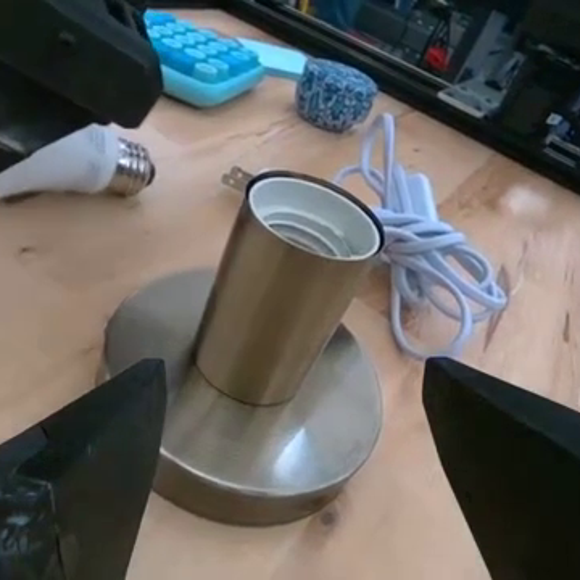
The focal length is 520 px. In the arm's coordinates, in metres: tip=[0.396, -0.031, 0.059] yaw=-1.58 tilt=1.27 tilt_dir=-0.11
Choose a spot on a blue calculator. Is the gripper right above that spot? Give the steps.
Blue calculator: pixel (213, 70)
Where the gripper would land: (218, 513)
Offset right in the image ~ -0.028 m
Offset up in the image ~ 0.304 m
Image right, in the arm's axes = (cos(yaw), sin(yaw)) = (cos(-1.58), sin(-1.58)) = (-0.009, -1.000)
Image up, in the arm's axes = (-sin(yaw), cos(yaw)) = (1.000, -0.009)
Move = offset right * image right + offset up * image up = -0.028 * (-0.009, -1.000) + 0.304 * (1.000, -0.009) = (0.304, 0.025) m
Target = tip + move = (0.396, -0.031) + (0.304, 0.025) = (0.700, -0.006) m
Length of the move = sqrt(0.304**2 + 0.025**2) = 0.305 m
Lined up (within 0.02 m)? 0.305 >= 0.02, so no
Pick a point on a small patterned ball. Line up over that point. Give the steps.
Small patterned ball: pixel (334, 87)
Where the gripper would land: (218, 513)
Offset right in the image ~ 0.062 m
Offset up in the image ~ 0.328 m
Image right, in the arm's axes = (cos(yaw), sin(yaw)) = (cos(-1.58), sin(-1.58)) = (-0.009, -1.000)
Image up, in the arm's axes = (-sin(yaw), cos(yaw)) = (1.000, -0.009)
Move = offset right * image right + offset up * image up = 0.062 * (-0.009, -1.000) + 0.328 * (1.000, -0.009) = (0.327, -0.065) m
Target = tip + move = (0.396, -0.031) + (0.327, -0.065) = (0.723, -0.096) m
Length of the move = sqrt(0.327**2 + (-0.065)**2) = 0.333 m
Lined up already (within 0.02 m)? 0.333 >= 0.02, so no
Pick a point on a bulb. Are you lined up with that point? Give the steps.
Bulb: pixel (91, 161)
Where the gripper would land: (218, 513)
Offset right in the image ~ -0.071 m
Offset up in the image ~ 0.144 m
Image right, in the arm's axes = (cos(yaw), sin(yaw)) = (cos(-1.58), sin(-1.58)) = (-0.009, -1.000)
Image up, in the arm's axes = (-sin(yaw), cos(yaw)) = (1.000, -0.009)
Move = offset right * image right + offset up * image up = -0.071 * (-0.009, -1.000) + 0.144 * (1.000, -0.009) = (0.145, 0.070) m
Target = tip + move = (0.396, -0.031) + (0.145, 0.070) = (0.541, 0.039) m
Length of the move = sqrt(0.145**2 + 0.070**2) = 0.161 m
Lined up (within 0.02 m)? 0.161 >= 0.02, so no
